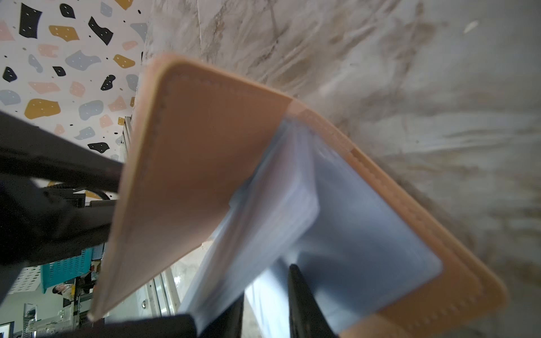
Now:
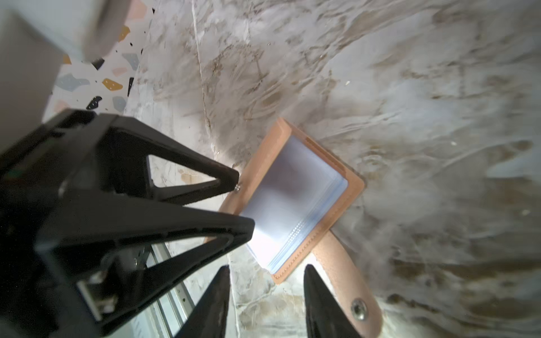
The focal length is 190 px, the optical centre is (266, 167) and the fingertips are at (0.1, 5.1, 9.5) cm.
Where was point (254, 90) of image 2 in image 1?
[266, 59]
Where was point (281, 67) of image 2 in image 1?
[311, 12]
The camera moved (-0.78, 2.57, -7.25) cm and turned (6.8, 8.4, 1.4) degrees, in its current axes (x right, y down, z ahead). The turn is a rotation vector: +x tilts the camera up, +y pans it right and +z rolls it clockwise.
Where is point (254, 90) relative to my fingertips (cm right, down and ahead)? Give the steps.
Match in image 1: (266, 59)
Lens distortion: small
Without the rotation = (266, 59) rotated by (-6.8, -8.4, -1.4) degrees = (236, 86)
Shift in x = 236 - 254 = -18 px
Pixels from centre = 236 - 266 = -30 px
Depth = (focal length * move right - pixels from centre * move ahead) / shift = (190 * (-0.78) - (-30) * (-7.25)) / (-18) = (-148.2 - 217.5) / (-18) = -365.7 / (-18) = 20.3 cm
Right of the camera ~ -1.3 cm
Down from the camera ~ -7.7 cm
From the fingertips = (right, down, depth) - fingertips = (-1.3, -7.7, 20.3) - (0.1, 5.1, 9.5) = (-1.4, -12.8, 10.8) cm
Between the fingers? no
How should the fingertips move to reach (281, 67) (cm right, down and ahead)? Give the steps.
Match in image 1: (311, 12)
Lens distortion: small
Without the rotation = (311, 12) rotated by (-6.8, -8.4, -1.4) degrees = (277, 48)
Shift in y = 48 - 67 = -19 px
Pixels from centre = 48 - 167 = -119 px
Depth = (focal length * move down - pixels from centre * move ahead) / shift = (190 * 2.57 - (-119) * (-7.25)) / (-19) = (488.3 - 862.75) / (-19) = -374.45 / (-19) = 19.7 cm
Right of the camera ~ 1.5 cm
Down from the camera ~ -9.8 cm
From the fingertips = (right, down, depth) - fingertips = (1.5, -9.8, 19.7) - (0.1, 5.1, 9.5) = (1.4, -14.9, 10.2) cm
Between the fingers? no
